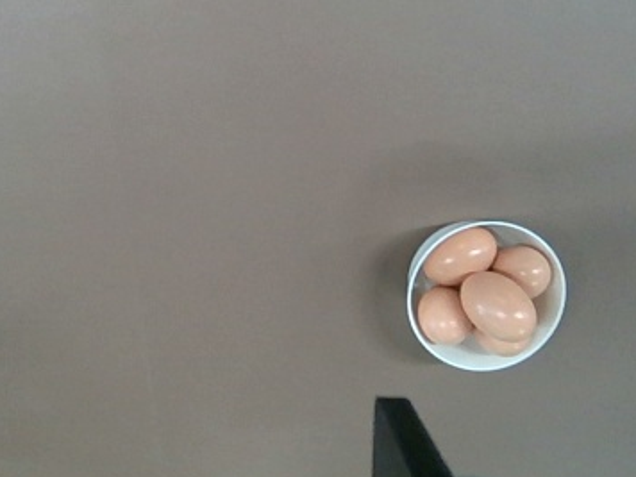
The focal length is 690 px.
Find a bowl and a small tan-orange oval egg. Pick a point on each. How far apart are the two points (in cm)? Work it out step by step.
Bowl: pixel (465, 354), depth ≈ 52.7 cm
Small tan-orange oval egg: pixel (465, 254), depth ≈ 51.7 cm
Difference across the image ≈ 7.8 cm
Depth difference = 52.7 - 51.7 = 1.0 cm
Straight-line distance = sqrt(difference across the image^2 + depth difference^2) = sqrt(7.8^2 + 1.0^2) = 7.9 cm
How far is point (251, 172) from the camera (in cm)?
54.7
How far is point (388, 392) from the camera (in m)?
0.578
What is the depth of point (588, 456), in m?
0.583
